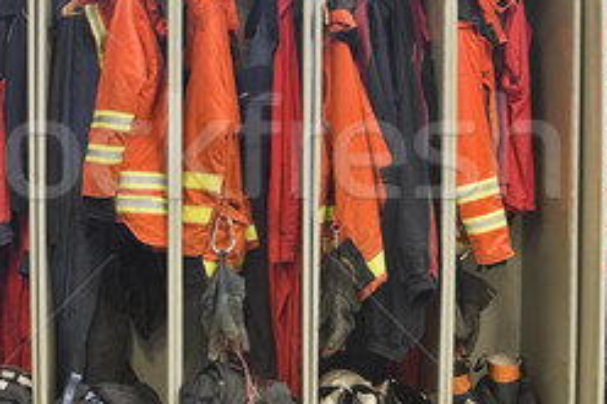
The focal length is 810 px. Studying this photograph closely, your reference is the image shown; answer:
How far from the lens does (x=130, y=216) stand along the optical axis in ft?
7.16

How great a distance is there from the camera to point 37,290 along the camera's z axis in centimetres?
220

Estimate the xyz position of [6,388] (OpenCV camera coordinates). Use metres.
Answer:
(-0.84, 0.52, 2.22)

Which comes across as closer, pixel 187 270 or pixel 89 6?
pixel 89 6

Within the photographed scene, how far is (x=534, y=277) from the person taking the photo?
269 centimetres

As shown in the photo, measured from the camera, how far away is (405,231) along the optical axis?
2.28 meters

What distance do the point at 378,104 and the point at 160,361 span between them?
118 centimetres

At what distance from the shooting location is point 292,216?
2.29 metres

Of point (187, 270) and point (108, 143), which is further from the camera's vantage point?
point (187, 270)

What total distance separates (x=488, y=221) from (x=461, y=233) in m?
0.12

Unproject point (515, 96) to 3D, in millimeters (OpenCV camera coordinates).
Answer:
(616, -314, 2437)

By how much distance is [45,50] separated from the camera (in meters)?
2.19

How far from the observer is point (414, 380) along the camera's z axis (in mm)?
2622

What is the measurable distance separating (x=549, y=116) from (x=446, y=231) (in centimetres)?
51

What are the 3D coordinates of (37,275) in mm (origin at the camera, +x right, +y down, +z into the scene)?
(-743, 204, 2203)

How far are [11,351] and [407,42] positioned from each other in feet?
4.91

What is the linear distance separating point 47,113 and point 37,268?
441 millimetres

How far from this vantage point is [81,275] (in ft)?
7.54

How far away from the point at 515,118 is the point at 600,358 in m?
0.71

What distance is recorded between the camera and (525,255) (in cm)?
278
